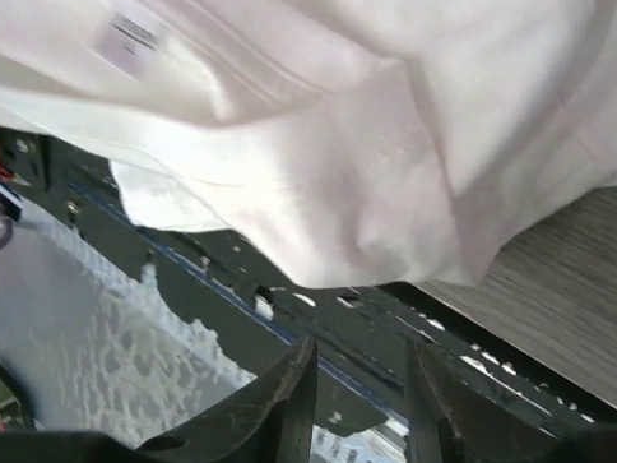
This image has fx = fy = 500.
Prompt: Can you tell me if the cloth near (380, 129) is right or left of the size label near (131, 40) in this shot?
Response: right

Prompt: Toward the cloth near (380, 129) in the image: is the size label moved up or down?
Response: down

Prompt: Looking at the gripper camera image, is the size label narrower than 30 mm? Write 1 for yes and 0 for no.
Response: 1

